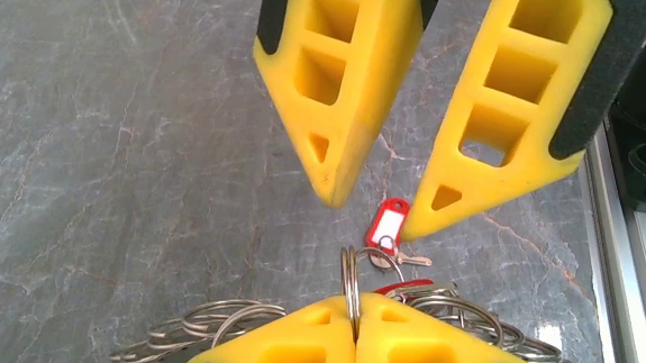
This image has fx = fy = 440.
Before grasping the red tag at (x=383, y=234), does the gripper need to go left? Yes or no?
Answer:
no
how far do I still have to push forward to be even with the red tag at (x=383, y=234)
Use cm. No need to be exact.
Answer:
17
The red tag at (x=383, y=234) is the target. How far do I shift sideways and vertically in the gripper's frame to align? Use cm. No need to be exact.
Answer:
2 right / 10 down
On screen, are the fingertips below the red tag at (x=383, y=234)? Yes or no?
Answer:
yes
